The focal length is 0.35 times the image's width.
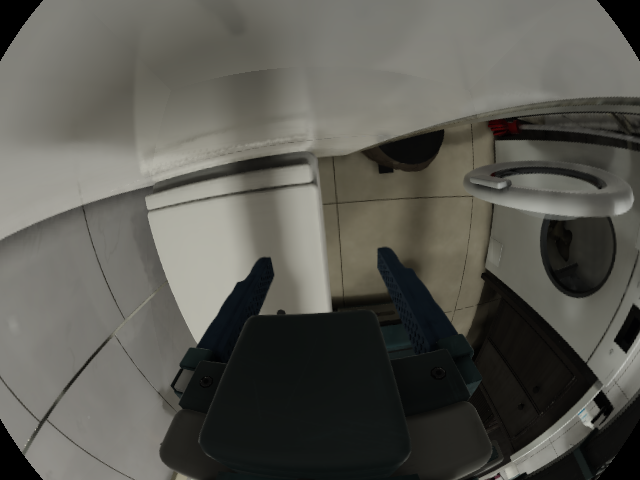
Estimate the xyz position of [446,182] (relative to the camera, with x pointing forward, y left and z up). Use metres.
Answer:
(0.764, -0.506, 0.230)

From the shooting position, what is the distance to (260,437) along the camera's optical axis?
0.021 meters

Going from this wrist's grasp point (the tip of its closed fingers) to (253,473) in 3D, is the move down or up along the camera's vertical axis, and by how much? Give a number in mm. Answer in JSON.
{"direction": "down", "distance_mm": 22}

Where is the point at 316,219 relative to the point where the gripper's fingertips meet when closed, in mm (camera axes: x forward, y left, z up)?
(184, 9, 50)

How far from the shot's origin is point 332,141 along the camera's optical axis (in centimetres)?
23.6

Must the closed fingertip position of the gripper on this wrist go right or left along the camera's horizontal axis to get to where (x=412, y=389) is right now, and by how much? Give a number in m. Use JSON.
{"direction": "right", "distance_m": 0.020}

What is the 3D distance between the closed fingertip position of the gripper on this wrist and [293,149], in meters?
0.196

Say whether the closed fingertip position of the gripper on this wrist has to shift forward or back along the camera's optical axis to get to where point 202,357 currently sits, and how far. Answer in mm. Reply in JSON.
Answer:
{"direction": "back", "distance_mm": 99}

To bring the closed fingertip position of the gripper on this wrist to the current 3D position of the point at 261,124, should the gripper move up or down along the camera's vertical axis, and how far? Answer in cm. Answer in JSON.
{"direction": "up", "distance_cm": 7.7}

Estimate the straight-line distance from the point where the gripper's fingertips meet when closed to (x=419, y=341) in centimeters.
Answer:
9.9

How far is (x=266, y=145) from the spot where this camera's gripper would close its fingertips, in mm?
126

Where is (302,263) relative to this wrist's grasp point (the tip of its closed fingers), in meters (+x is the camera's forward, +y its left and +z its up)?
(0.211, 0.034, -0.023)

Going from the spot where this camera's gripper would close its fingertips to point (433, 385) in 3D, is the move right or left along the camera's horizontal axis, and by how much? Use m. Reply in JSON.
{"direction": "right", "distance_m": 0.026}

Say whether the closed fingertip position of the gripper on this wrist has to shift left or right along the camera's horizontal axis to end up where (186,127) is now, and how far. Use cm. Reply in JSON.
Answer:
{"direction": "left", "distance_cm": 5.9}

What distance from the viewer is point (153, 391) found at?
40.0cm

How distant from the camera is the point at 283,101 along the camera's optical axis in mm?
68

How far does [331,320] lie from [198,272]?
0.427 metres

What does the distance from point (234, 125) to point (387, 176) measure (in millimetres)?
759

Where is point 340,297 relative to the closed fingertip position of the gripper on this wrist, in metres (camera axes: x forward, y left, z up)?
(0.780, -0.087, -0.236)

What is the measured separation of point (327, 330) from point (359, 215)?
31.51 inches
